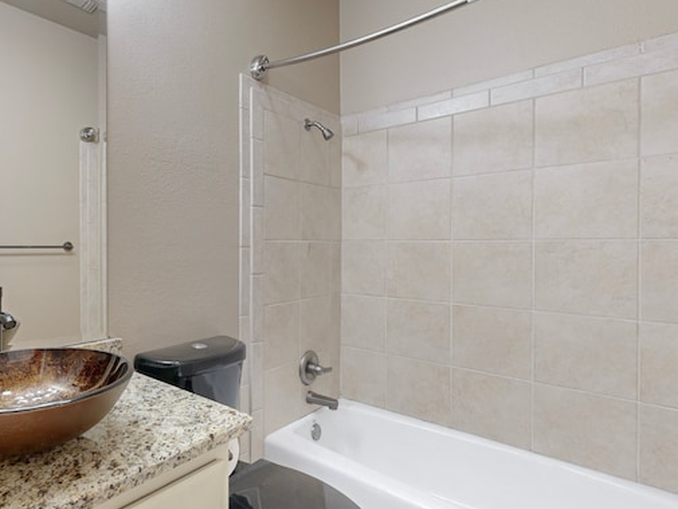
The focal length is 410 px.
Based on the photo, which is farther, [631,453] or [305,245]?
[305,245]

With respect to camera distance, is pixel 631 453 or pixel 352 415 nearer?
pixel 631 453

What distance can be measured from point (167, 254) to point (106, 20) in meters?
0.74

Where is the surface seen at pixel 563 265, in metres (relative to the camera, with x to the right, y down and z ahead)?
(0.83, 0.04, 1.60)

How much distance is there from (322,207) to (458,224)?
64cm

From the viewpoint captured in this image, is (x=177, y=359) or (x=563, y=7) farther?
(x=563, y=7)

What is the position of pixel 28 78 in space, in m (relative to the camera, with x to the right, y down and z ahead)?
(-0.83, -0.47, 1.04)

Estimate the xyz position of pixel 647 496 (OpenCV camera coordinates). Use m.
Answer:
(1.01, 0.79, 1.44)

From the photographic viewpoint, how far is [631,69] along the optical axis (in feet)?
4.82

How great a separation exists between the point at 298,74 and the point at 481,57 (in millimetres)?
795

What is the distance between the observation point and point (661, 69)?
56.1 inches

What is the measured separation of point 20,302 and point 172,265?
449 millimetres

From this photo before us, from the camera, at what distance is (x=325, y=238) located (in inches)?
81.1

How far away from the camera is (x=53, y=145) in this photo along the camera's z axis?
1092mm

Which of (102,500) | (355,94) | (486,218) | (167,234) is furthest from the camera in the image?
(355,94)

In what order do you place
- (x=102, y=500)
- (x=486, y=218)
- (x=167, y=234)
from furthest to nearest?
(x=486, y=218), (x=167, y=234), (x=102, y=500)

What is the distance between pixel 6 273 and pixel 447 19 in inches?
75.1

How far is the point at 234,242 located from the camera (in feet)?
5.27

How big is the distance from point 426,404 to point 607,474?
2.23ft

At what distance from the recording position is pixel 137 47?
1.27m

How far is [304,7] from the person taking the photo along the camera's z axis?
192 cm

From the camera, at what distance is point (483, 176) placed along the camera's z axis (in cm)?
176

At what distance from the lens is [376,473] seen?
142cm
